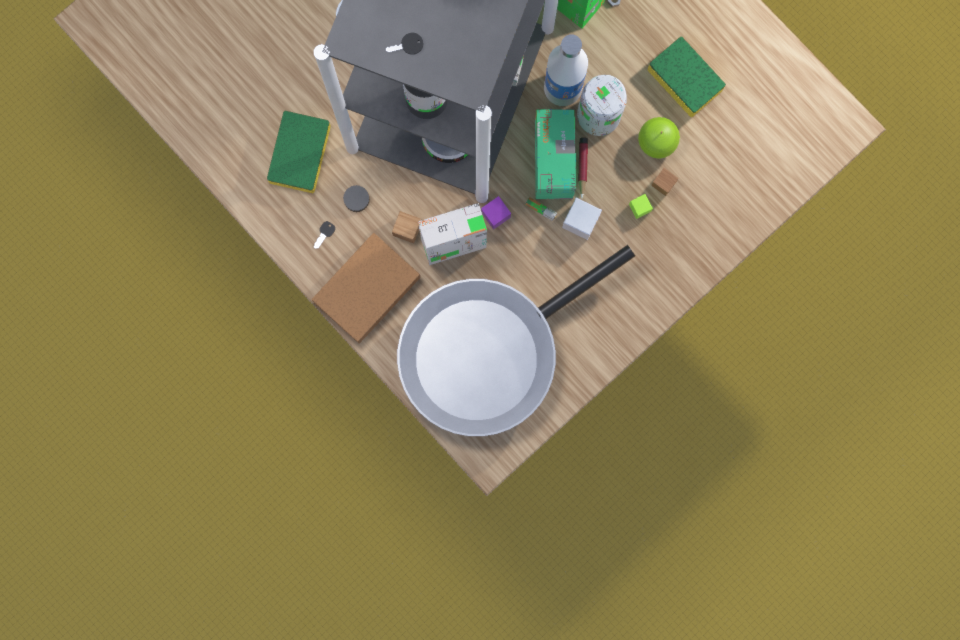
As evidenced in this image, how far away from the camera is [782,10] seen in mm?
3362

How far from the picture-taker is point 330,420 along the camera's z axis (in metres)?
3.253

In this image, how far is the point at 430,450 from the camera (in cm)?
324.6

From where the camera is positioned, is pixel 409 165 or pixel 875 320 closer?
pixel 409 165

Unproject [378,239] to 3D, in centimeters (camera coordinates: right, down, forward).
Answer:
(-15.6, -12.4, 251.5)

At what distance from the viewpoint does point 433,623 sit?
3.203 meters

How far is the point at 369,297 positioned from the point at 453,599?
3.026 ft

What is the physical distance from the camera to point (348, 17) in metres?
2.055

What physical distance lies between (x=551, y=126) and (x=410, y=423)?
3.087ft

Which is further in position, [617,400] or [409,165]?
[617,400]

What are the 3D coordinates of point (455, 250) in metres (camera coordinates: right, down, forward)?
(-0.037, -0.105, 2.484)

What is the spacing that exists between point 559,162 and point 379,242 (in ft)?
0.989

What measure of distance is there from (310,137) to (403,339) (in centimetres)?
34.9

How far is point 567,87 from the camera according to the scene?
2467mm

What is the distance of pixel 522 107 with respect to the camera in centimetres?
257.6

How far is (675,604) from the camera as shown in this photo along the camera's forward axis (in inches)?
126.34
